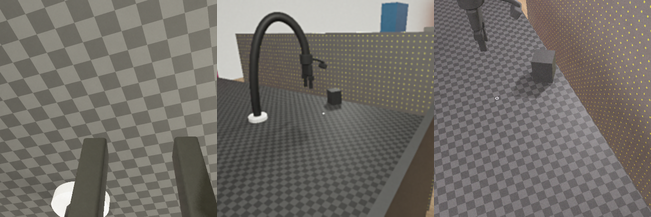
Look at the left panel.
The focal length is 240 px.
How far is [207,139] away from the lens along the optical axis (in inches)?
11.47

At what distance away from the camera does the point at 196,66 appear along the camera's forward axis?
0.760 feet

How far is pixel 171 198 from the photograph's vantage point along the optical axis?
1.238 ft

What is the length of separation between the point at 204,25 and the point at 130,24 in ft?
0.219

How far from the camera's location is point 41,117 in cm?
29.4

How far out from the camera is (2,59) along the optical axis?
0.250 meters

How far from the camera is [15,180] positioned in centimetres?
38.0

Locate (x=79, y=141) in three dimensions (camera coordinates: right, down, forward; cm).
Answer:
(-3.7, 4.2, 31.4)

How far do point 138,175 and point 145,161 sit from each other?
0.108 ft

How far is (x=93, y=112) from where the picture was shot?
0.925 feet

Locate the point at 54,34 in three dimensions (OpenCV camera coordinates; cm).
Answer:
(-5.0, -6.9, 22.7)

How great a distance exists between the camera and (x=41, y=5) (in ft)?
0.696

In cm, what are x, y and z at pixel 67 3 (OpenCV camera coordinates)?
(-3.5, -9.0, 20.8)

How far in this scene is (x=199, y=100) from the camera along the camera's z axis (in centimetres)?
25.6
